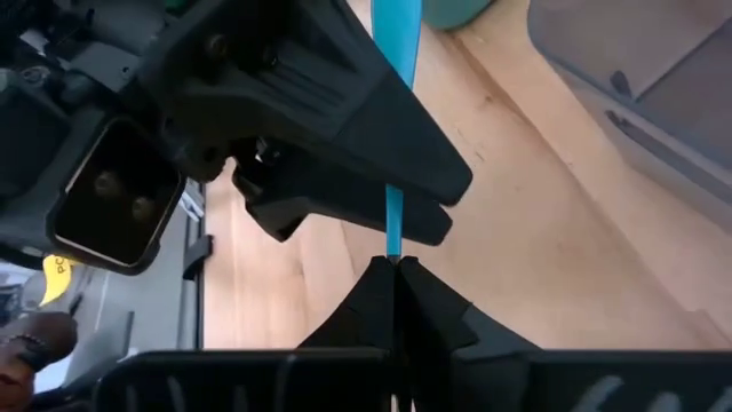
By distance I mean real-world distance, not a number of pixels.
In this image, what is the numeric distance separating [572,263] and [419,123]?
0.348ft

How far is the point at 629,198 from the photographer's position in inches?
6.05

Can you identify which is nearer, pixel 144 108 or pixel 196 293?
pixel 144 108

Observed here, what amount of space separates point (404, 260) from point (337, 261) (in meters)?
0.163

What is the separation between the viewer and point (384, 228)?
13.7 cm

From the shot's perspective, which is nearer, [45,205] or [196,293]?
[45,205]

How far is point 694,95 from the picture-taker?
0.150m

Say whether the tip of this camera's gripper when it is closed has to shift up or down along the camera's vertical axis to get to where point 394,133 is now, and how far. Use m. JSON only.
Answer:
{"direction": "up", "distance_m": 0.038}

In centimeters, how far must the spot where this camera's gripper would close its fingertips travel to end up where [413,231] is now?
2.5

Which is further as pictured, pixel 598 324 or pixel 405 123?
pixel 598 324

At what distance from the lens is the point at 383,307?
7.4cm

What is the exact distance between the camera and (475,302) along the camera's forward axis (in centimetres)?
18.5

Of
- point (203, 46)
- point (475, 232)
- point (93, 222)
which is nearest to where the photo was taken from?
point (203, 46)

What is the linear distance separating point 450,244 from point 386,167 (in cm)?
11.8

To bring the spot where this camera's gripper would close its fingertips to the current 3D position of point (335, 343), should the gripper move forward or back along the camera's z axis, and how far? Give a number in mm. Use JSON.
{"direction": "back", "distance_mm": 50}

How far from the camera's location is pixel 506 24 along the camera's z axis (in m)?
0.228

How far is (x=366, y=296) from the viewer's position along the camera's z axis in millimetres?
79

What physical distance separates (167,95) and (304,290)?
20.6 cm

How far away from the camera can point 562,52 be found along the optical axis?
115mm

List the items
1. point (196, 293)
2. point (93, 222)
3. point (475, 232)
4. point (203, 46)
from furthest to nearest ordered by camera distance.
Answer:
point (196, 293) → point (475, 232) → point (93, 222) → point (203, 46)

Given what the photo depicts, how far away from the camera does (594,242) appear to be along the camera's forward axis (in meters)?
0.157

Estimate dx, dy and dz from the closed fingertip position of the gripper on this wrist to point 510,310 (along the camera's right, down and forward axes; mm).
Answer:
(57, 29, 63)

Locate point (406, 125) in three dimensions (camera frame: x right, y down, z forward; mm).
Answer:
(12, -22, 102)

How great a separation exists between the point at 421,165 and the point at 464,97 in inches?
5.94

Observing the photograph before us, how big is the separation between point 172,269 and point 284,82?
445 mm

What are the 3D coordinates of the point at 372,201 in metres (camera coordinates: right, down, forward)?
(0.003, -0.002, 0.141)

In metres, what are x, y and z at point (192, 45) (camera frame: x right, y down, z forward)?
(-0.041, -0.039, 0.089)
